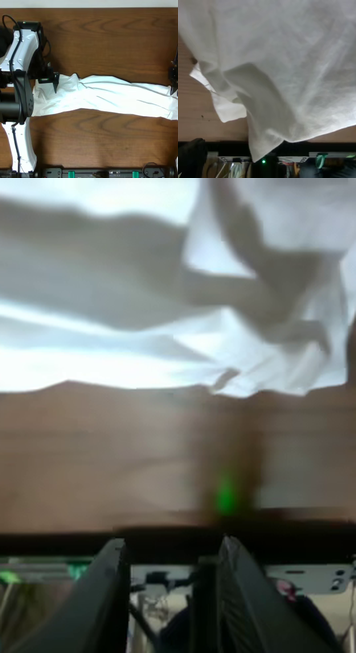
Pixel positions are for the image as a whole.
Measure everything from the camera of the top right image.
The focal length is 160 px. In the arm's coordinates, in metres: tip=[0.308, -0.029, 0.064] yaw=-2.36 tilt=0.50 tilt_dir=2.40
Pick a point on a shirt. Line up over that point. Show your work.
Shirt: at (322, 64)
Spot straight below the gripper: (280, 109)
Gap right in the picture ≈ 0.025 m
Gap up in the picture ≈ 0.029 m
Picture right, in the arm's axes = (cos(yaw), sin(yaw)) = (cos(-2.36), sin(-2.36)) = (-0.710, -0.704)
Picture up, in the arm's axes = (-sin(yaw), cos(yaw)) = (0.704, -0.710)
Move = gap right · picture right + gap up · picture up = 0.025 · (-0.710, -0.704) + 0.029 · (0.704, -0.710) = (0.003, -0.038) m
New position = tip + move = (0.308, -0.029) + (0.003, -0.038) = (0.311, -0.067) m
Distance to move = √(0.003² + (-0.038)²) = 0.038 m
Lined up before moving (within 0.02 m)? 0.038 ≥ 0.02, so no
